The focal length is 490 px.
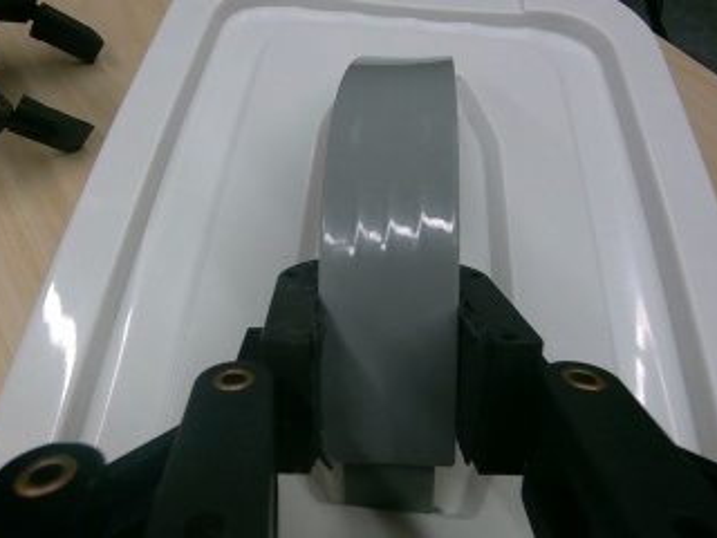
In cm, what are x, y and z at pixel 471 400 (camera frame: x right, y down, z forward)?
(1.9, 2.2, 8.3)

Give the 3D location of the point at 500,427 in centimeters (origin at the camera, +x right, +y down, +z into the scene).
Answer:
(2.3, 2.5, 8.0)

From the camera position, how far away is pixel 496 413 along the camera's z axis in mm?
79

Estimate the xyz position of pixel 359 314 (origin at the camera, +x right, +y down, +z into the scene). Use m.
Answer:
(0.000, 0.009, 0.092)

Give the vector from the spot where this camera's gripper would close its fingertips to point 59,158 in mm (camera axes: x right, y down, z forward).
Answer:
(-190, -76, 180)

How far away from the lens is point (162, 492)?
0.165ft

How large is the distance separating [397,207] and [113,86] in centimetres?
30.8

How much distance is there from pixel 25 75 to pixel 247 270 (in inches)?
10.73

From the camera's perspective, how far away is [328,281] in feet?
0.307

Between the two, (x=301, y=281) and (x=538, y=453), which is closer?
(x=538, y=453)

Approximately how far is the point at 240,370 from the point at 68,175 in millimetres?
276

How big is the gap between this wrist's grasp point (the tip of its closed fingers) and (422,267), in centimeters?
2.3

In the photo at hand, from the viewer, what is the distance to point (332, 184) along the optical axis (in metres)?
0.107

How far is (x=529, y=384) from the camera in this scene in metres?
0.078

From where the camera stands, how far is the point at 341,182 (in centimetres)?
10.7

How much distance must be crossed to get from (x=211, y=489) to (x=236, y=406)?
0.015m

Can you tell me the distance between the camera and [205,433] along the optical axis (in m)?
0.060

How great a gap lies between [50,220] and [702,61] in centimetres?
168.4

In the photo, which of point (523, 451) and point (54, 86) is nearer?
point (523, 451)

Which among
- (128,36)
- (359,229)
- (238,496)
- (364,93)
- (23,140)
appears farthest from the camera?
(128,36)

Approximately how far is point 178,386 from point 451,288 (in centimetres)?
10.8

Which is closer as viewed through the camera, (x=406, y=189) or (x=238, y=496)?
(x=238, y=496)

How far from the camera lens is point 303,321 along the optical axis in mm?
80

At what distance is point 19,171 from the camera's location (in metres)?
0.286

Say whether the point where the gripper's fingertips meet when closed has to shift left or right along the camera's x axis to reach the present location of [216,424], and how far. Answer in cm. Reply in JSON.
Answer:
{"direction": "left", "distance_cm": 2.2}

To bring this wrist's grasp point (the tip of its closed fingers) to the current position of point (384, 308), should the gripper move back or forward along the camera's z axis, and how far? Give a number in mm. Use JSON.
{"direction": "back", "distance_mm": 21}

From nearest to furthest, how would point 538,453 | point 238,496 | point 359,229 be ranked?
point 238,496
point 538,453
point 359,229
